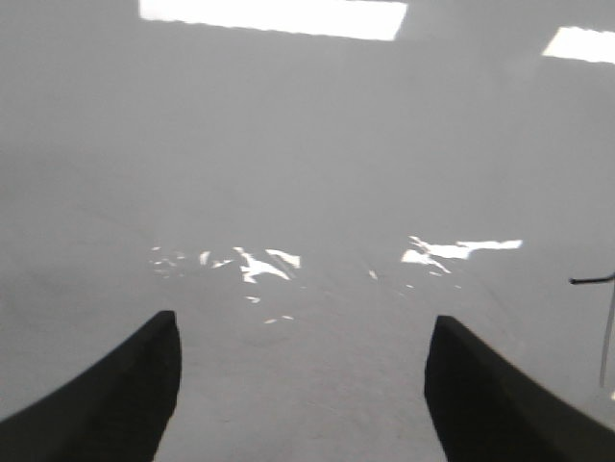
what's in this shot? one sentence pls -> A mostly bare, shiny grey surface with bright white reflections, two dark gripper fingertips at the bottom and a thin dark object at the right edge.
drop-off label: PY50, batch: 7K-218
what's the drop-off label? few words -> It's PY50
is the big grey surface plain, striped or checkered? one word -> Plain
Depth reading at the point at column 308, row 144? Roughly is fine. Say it as you would aloud. -> Twenty-four centimetres.
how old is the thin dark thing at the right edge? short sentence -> Can't tell its age from the photo.
farther from camera: the surface at column 435, row 402 or the surface at column 527, row 392? -> The surface at column 435, row 402.
